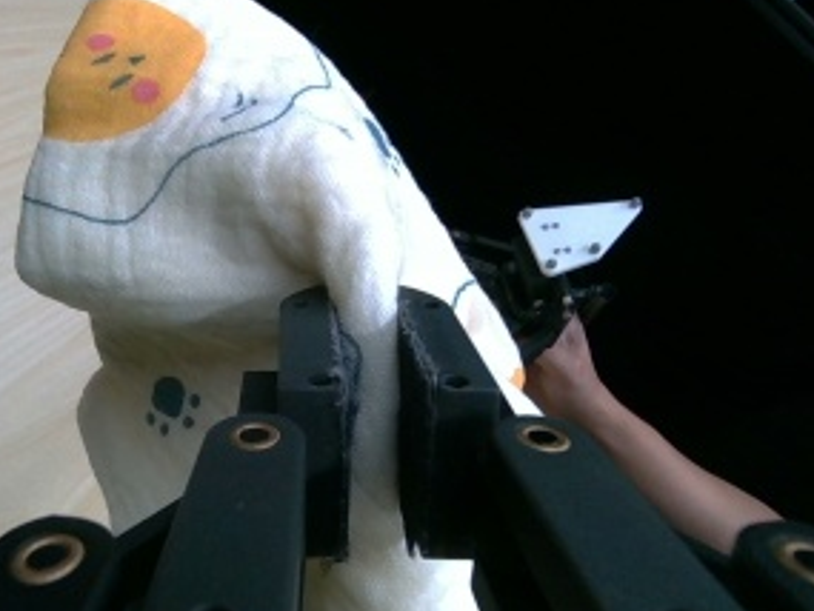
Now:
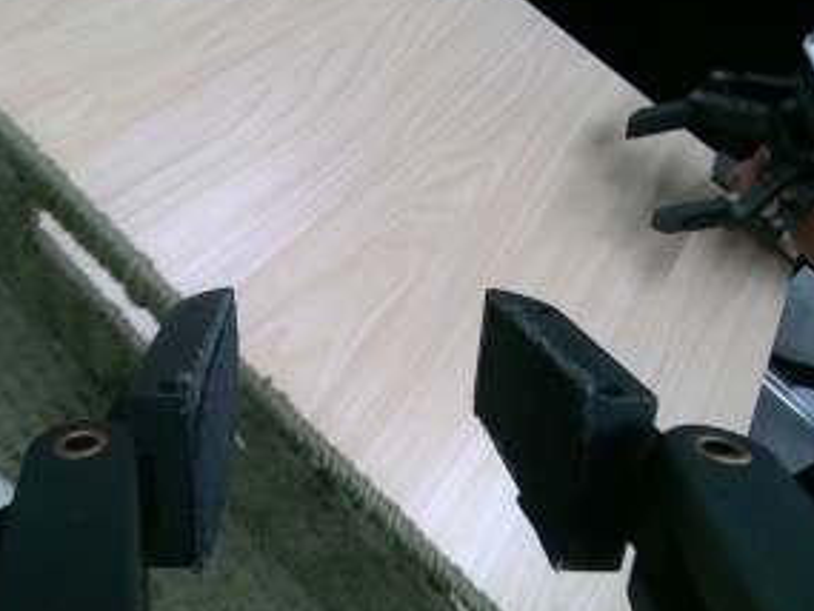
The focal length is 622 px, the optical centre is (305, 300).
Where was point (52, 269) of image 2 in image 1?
out of view
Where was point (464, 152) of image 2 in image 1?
hidden
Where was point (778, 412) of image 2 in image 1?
hidden
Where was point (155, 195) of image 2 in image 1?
out of view
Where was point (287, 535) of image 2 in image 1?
out of view
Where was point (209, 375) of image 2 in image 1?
on the gripper
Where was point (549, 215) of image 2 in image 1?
hidden
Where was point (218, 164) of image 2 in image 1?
out of view
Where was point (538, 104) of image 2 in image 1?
hidden
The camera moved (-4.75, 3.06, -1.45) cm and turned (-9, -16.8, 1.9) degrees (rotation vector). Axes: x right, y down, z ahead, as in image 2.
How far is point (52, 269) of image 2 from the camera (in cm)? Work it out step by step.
In image 1: out of view, so can't triangulate
Estimated depth ≈ 22.6 cm
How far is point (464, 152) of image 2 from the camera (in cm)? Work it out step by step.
In image 1: hidden, so can't triangulate
Estimated depth ≈ 43.2 cm
